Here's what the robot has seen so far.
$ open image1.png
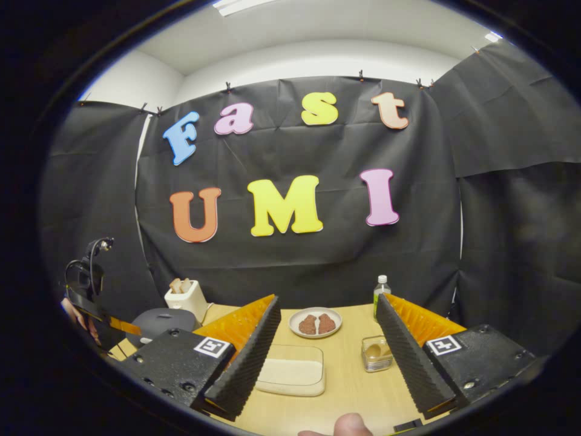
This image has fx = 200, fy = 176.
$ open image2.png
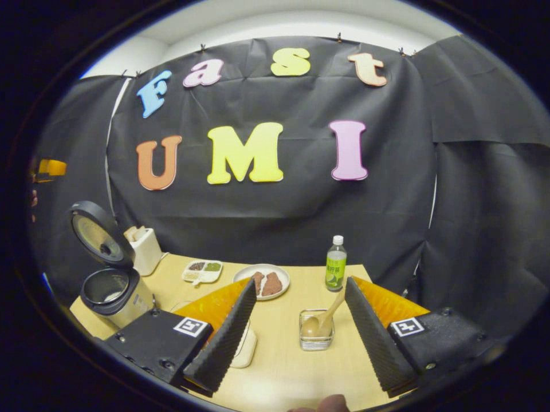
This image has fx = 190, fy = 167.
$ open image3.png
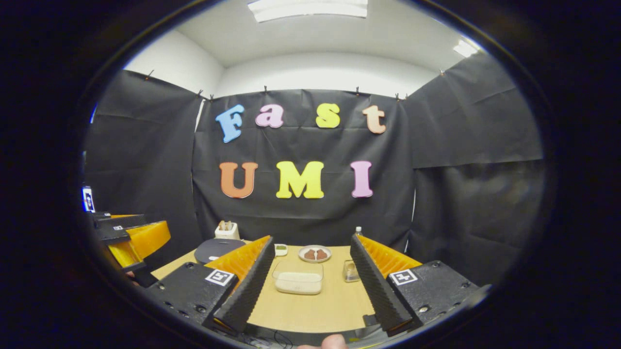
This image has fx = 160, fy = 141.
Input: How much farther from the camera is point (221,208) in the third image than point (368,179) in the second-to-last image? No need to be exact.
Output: 33 cm
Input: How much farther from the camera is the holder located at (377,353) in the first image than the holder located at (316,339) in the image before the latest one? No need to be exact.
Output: 5 cm
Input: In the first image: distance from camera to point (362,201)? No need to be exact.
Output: 89 cm
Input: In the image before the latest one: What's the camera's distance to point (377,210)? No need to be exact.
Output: 75 cm
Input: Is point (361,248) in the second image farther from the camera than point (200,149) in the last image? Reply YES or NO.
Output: NO
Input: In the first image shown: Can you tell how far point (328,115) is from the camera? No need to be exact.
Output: 93 cm
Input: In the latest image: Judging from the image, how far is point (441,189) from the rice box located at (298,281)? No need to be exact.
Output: 110 cm
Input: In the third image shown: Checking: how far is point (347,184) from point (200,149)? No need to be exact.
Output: 125 cm
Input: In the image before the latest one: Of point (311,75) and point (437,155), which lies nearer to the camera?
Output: point (437,155)
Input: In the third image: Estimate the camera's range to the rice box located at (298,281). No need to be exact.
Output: 53 cm
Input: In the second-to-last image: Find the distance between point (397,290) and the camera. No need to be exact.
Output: 80 cm
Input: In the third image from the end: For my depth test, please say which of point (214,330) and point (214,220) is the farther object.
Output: point (214,220)
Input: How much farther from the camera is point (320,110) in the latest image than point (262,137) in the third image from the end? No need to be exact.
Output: 27 cm
